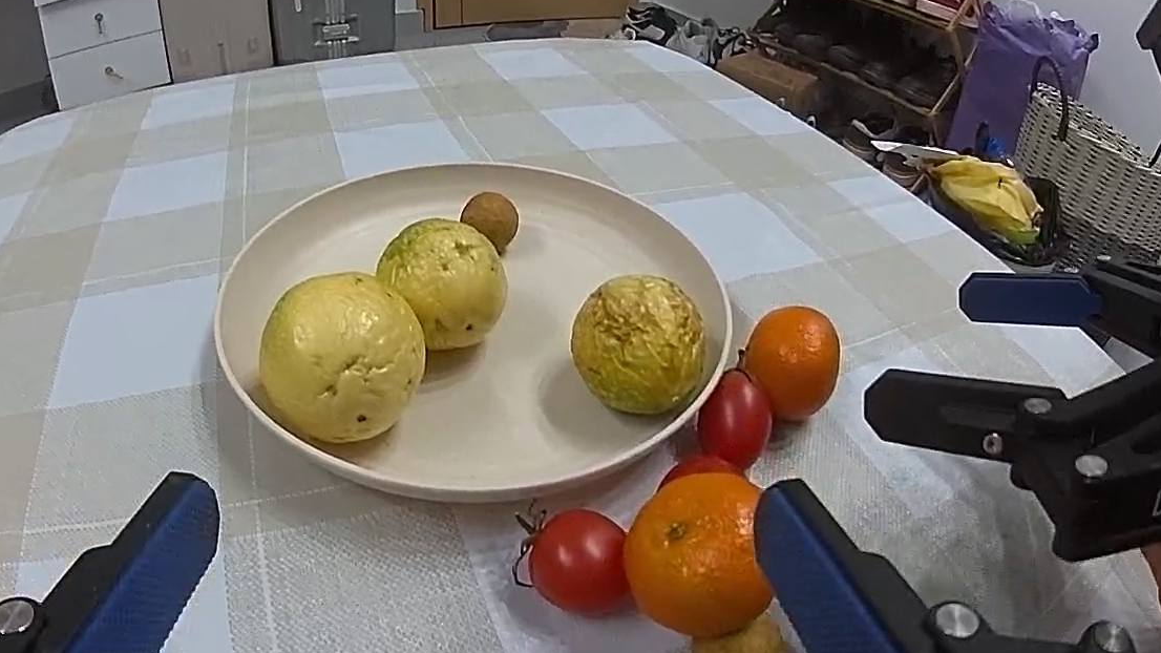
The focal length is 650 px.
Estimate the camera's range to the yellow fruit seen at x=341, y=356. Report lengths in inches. 8.1 inches
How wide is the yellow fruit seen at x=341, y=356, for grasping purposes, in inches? 2.3 inches
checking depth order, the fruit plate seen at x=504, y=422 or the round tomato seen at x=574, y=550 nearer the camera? The round tomato
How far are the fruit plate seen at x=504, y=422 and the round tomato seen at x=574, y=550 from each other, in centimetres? 7.5 centimetres
